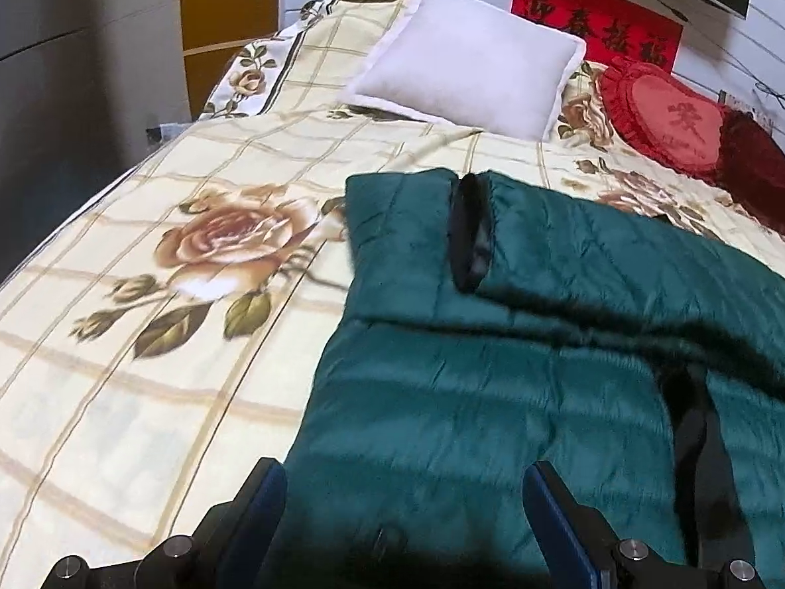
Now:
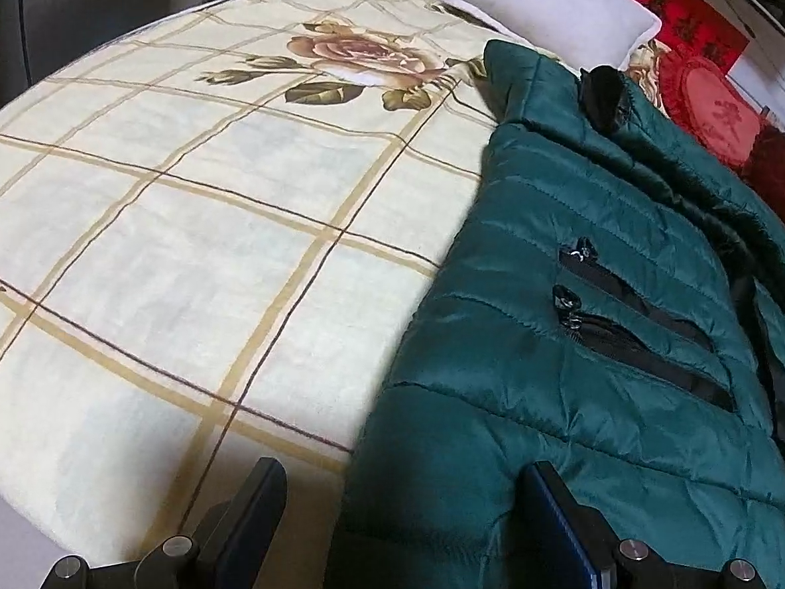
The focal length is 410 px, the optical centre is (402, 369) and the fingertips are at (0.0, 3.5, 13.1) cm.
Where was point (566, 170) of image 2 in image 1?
[398, 388]
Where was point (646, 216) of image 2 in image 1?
[524, 404]
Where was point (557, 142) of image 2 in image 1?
[403, 328]
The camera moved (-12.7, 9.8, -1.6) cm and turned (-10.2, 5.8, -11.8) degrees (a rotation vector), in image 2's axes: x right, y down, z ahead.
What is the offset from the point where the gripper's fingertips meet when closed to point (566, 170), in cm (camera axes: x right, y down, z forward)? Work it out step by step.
In image 1: (398, 388)
Lens distortion: too large to triangulate
Depth ≈ 22.5 cm
Right of the camera ≈ 10.5 cm
Down from the camera ≈ -12.7 cm
From the fingertips = (right, down, depth) − fingertips = (10.5, -12.7, 22.5) − (0.0, 3.5, 13.1) = (10.5, -16.2, 9.4) cm
Would closing now pinch that exact spot? no
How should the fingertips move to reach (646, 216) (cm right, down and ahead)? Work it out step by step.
In image 1: (524, 404)
Lens distortion: too large to triangulate
Depth ≈ 23.6 cm
Right of the camera ≈ 17.1 cm
Down from the camera ≈ -10.7 cm
From the fingertips = (right, down, depth) − fingertips = (17.1, -10.7, 23.6) − (0.0, 3.5, 13.1) = (17.1, -14.2, 10.5) cm
Would closing now pinch that exact spot? no
